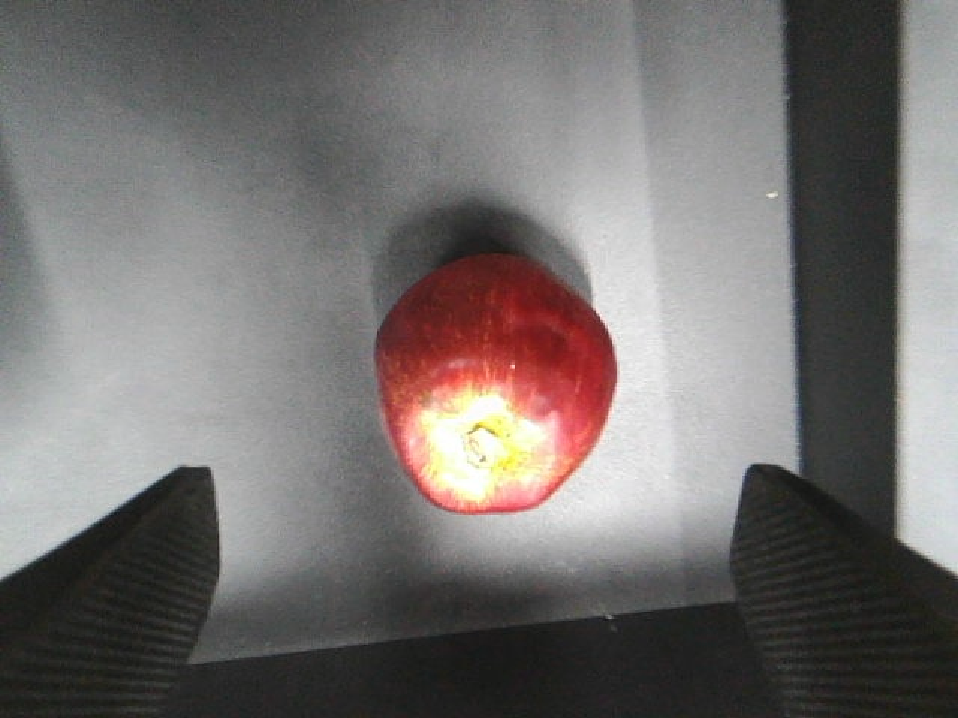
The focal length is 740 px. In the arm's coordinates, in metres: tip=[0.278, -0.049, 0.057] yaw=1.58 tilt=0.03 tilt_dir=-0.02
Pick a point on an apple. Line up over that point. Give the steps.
Apple: at (497, 359)
Spot straight below the gripper: (477, 331)
Offset right in the image ~ 0.005 m
Offset up in the image ~ -0.006 m
Image right, in the arm's axes = (cos(yaw), sin(yaw)) = (cos(1.58), sin(1.58)) = (-0.009, 1.000)
Image up, in the arm's axes = (-sin(yaw), cos(yaw)) = (-1.000, -0.009)
Move = offset right * image right + offset up * image up = 0.005 * (-0.009, 1.000) + (-0.006) * (-1.000, -0.009) = (0.006, 0.005) m
Target = tip + move = (0.278, -0.049) + (0.006, 0.005) = (0.284, -0.044) m
Distance to move = sqrt(0.006**2 + 0.005**2) = 0.008 m
Lined up before moving (within 0.02 m)? 0.008 < 0.02, so yes
